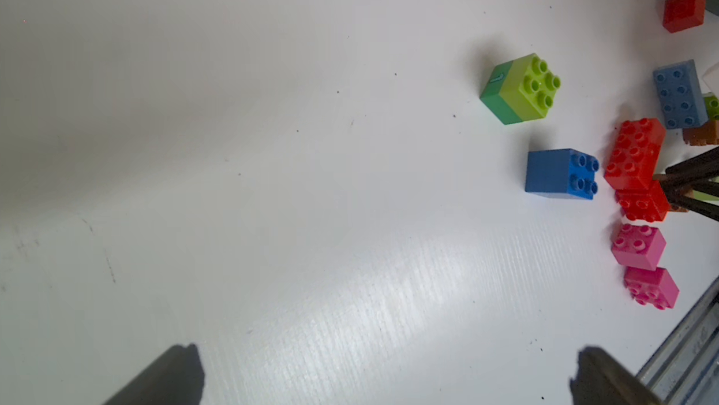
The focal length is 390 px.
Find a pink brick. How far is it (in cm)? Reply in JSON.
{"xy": [637, 243], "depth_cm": 34.8}
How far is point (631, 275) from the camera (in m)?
0.365
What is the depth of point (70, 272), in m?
0.170
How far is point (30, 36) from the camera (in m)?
0.169
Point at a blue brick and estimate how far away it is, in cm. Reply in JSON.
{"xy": [564, 168], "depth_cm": 28.6}
